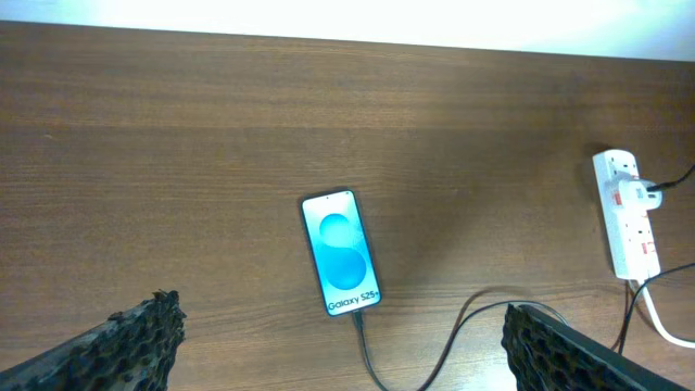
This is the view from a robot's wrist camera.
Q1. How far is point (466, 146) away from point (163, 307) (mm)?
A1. Around 533 mm.

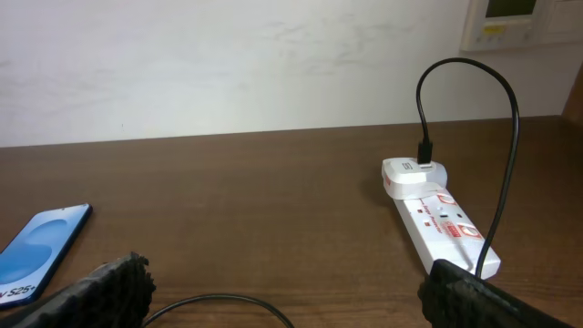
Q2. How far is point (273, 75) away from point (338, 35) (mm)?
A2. Around 140 mm.

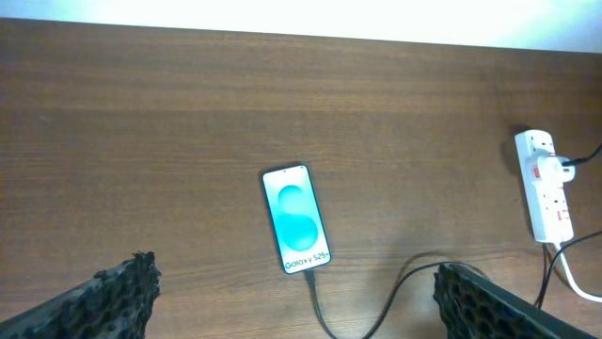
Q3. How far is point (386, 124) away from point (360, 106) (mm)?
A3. Around 56 mm.

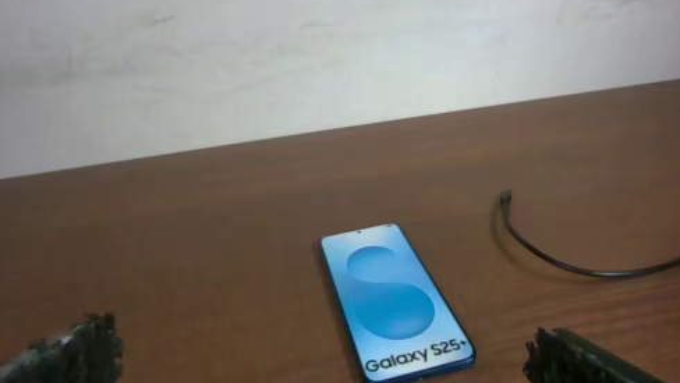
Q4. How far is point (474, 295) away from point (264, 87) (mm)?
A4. Around 387 mm.

